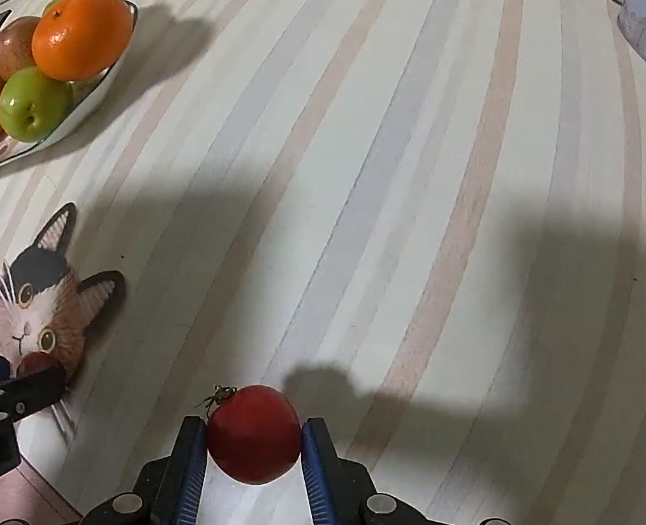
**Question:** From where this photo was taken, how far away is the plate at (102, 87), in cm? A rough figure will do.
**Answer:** 20cm.

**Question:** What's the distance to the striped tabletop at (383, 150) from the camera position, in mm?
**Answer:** 180mm.

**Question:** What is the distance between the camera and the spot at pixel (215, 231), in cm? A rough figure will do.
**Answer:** 18cm.

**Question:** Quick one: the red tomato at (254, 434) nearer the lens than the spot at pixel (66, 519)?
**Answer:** Yes.

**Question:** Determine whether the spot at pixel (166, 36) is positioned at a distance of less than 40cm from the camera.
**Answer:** Yes.

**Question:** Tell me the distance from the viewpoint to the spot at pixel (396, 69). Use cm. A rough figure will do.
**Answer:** 20cm.

